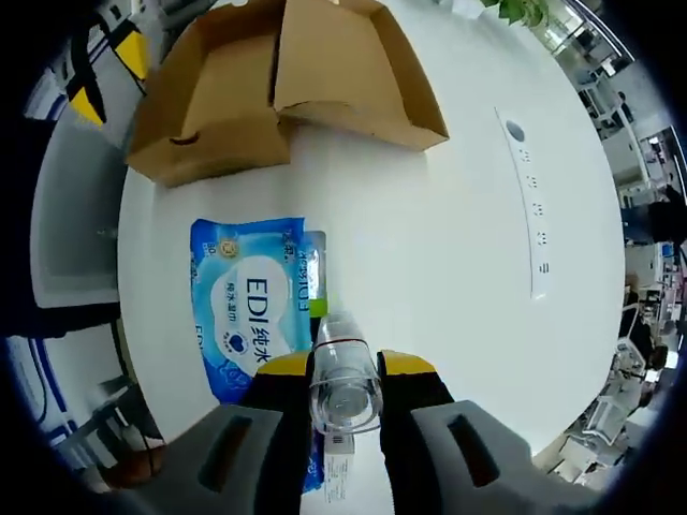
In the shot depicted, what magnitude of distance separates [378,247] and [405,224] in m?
0.036

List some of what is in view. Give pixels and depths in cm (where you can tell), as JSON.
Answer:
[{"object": "socket strip", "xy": [530, 204], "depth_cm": 23.3}, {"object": "shoe box", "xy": [279, 75], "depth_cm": 13.0}, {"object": "small green-and-white carton", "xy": [311, 277]}, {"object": "wipes pack", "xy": [245, 311], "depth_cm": 17.1}]

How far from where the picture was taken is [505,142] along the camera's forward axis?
0.777 ft

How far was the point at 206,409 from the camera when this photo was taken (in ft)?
0.633

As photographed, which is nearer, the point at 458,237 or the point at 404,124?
the point at 404,124

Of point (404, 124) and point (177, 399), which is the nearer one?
point (404, 124)

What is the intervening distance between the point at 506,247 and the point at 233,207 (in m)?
0.316

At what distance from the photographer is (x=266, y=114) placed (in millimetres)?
131

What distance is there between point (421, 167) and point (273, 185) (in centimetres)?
15.9

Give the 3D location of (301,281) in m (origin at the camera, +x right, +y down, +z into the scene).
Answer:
(-0.034, 0.022, 0.173)

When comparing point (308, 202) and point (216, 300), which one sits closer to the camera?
point (216, 300)

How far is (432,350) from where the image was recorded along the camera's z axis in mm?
213

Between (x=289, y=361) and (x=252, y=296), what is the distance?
0.095 meters

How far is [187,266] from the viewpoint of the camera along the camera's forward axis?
0.205 meters

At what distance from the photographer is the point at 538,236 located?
230 mm

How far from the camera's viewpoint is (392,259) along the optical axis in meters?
0.217

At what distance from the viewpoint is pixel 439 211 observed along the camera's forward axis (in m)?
0.223

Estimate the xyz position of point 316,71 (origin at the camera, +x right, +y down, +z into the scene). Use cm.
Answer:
(-2.5, -16.2, 15.2)
